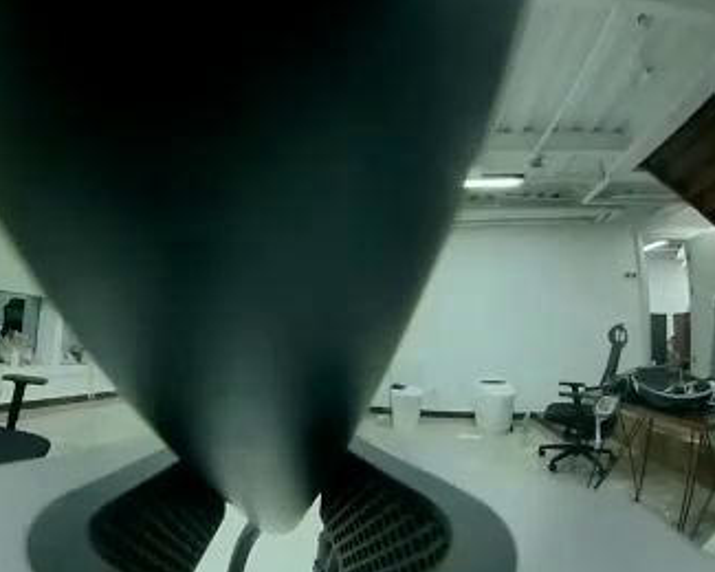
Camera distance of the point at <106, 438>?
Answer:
approximately 2.24 metres
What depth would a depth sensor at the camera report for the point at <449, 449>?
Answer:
approximately 3.02 metres
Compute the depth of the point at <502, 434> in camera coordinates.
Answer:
approximately 3.46 metres
